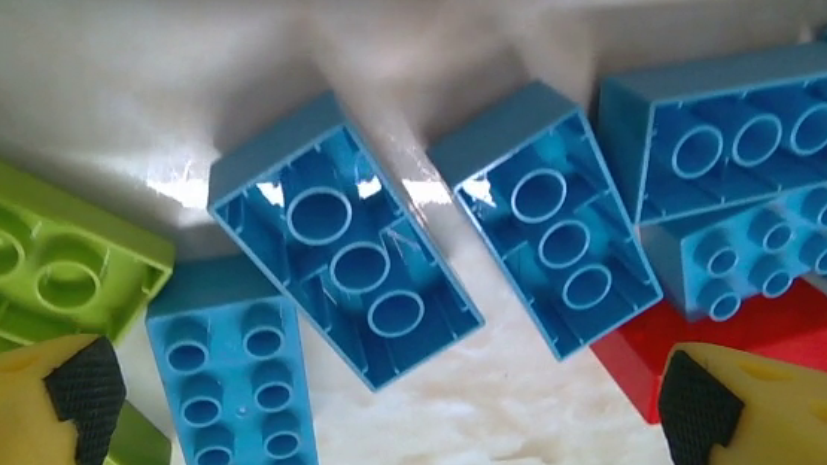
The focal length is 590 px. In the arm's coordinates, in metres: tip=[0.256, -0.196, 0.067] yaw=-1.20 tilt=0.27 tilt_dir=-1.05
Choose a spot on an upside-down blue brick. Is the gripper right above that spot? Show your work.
Upside-down blue brick: at (349, 266)
Going straight down, the gripper lands at: (345, 255)
Offset right in the image ≈ 0.001 m
Offset up in the image ≈ -0.005 m
Image right, in the arm's axes = (cos(yaw), sin(yaw)) = (cos(-1.20), sin(-1.20)) = (0.362, -0.932)
Image up, in the arm's axes = (-sin(yaw), cos(yaw)) = (0.932, 0.362)
Move = offset right * image right + offset up * image up = 0.001 * (0.362, -0.932) + (-0.005) * (0.932, 0.362) = (-0.004, -0.003) m
Goal = tip + move = (0.256, -0.196) + (-0.004, -0.003) = (0.252, -0.199) m
Length of the move = sqrt((-0.004)^2 + (-0.003)^2) = 0.005 m
Lined up (within 0.02 m)? 0.005 < 0.02, so yes
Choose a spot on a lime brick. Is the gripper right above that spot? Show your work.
Lime brick: at (21, 245)
Going straight down, the gripper lands at: (345, 255)
Offset right in the image ≈ -0.063 m
Offset up in the image ≈ 0.006 m
Image right, in the arm's axes = (cos(yaw), sin(yaw)) = (cos(-1.20), sin(-1.20)) = (0.362, -0.932)
Image up, in the arm's axes = (-sin(yaw), cos(yaw)) = (0.932, 0.362)
Move = offset right * image right + offset up * image up = -0.063 * (0.362, -0.932) + 0.006 * (0.932, 0.362) = (-0.017, 0.061) m
Goal = tip + move = (0.256, -0.196) + (-0.017, 0.061) = (0.239, -0.135) m
Length of the move = sqrt((-0.017)^2 + 0.061^2) = 0.063 m
Lined up (within 0.02 m)? 0.063 >= 0.02, so no
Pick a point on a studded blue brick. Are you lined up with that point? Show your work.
Studded blue brick: at (233, 395)
Going straight down, the gripper lands at: (345, 255)
Offset right in the image ≈ -0.026 m
Offset up in the image ≈ -0.037 m
Image right, in the arm's axes = (cos(yaw), sin(yaw)) = (cos(-1.20), sin(-1.20)) = (0.362, -0.932)
Image up, in the arm's axes = (-sin(yaw), cos(yaw)) = (0.932, 0.362)
Move = offset right * image right + offset up * image up = -0.026 * (0.362, -0.932) + (-0.037) * (0.932, 0.362) = (-0.044, 0.011) m
Goal = tip + move = (0.256, -0.196) + (-0.044, 0.011) = (0.212, -0.185) m
Length of the move = sqrt((-0.044)^2 + 0.011^2) = 0.045 m
Lined up (within 0.02 m)? 0.045 >= 0.02, so no
